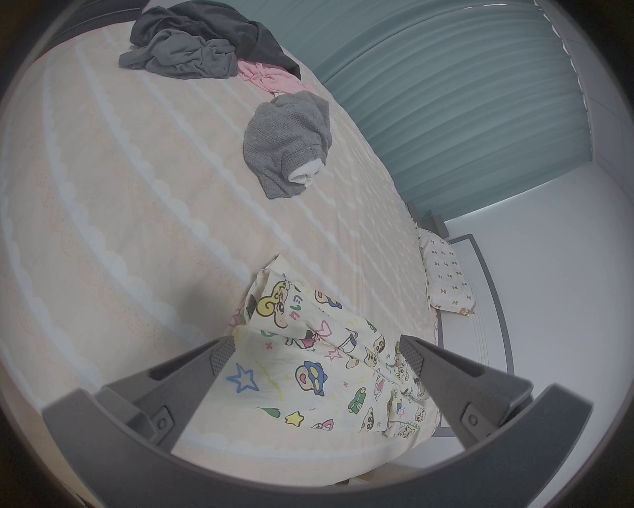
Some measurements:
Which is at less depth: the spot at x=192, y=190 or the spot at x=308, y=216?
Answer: Looks like the spot at x=192, y=190.
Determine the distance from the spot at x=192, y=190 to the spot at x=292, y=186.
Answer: My estimate is 0.141 meters.
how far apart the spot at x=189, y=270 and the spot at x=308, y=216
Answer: ~0.194 meters
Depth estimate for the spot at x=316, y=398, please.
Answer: Close to 0.149 meters.
